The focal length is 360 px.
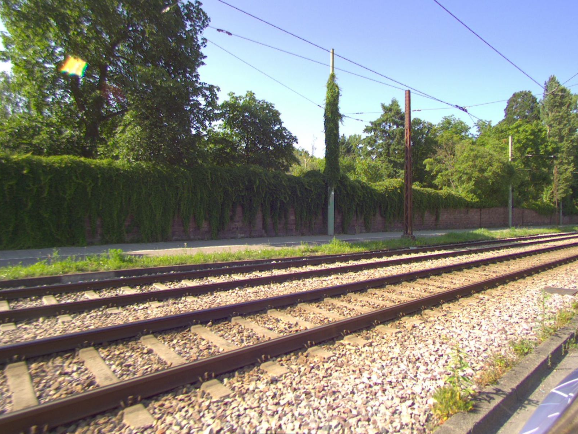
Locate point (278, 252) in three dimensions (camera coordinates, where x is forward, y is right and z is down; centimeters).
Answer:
(1145, -34, 110)

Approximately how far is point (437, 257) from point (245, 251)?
6.63 meters

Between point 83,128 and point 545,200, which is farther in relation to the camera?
point 545,200

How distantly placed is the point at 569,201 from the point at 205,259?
234 feet

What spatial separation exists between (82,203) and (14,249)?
95.1 inches

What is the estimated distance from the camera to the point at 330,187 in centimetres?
2047

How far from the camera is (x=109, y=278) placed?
24.9 ft

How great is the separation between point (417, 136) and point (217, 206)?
158 feet

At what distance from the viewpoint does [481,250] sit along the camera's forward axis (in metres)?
15.2

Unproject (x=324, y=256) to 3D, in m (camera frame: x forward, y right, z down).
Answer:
(12.19, 1.20, 1.27)

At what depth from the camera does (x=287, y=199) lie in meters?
18.5

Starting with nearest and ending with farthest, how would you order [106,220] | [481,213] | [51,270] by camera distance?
1. [51,270]
2. [106,220]
3. [481,213]

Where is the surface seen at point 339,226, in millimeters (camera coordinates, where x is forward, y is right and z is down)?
(21951, 3067, 579)

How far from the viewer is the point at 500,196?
41.4 m

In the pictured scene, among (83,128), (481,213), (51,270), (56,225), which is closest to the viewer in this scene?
(51,270)

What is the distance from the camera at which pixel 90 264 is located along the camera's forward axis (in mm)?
8039

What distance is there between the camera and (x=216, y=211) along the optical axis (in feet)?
51.7

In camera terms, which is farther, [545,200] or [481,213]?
[545,200]

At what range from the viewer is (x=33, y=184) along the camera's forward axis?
11.0 m

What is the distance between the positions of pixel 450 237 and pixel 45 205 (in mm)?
18972

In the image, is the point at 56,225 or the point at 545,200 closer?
the point at 56,225

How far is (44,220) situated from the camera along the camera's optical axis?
11.3m

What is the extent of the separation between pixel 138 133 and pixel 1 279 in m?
8.33
